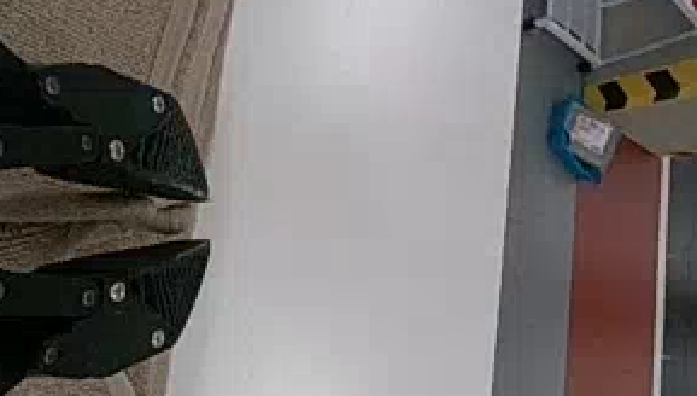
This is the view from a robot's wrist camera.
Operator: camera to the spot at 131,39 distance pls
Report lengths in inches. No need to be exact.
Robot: Roughly 8 inches from the viewpoint.
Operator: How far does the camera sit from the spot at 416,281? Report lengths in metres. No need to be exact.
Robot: 0.33 metres, roughly.
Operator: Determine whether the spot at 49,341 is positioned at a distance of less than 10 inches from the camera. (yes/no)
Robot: Yes.
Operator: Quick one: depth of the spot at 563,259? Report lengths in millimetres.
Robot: It's roughly 1932 millimetres from the lens.
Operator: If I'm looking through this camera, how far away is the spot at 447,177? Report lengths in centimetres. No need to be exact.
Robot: Depth: 35 centimetres.
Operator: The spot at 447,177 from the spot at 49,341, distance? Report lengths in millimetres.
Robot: Roughly 265 millimetres in a straight line.
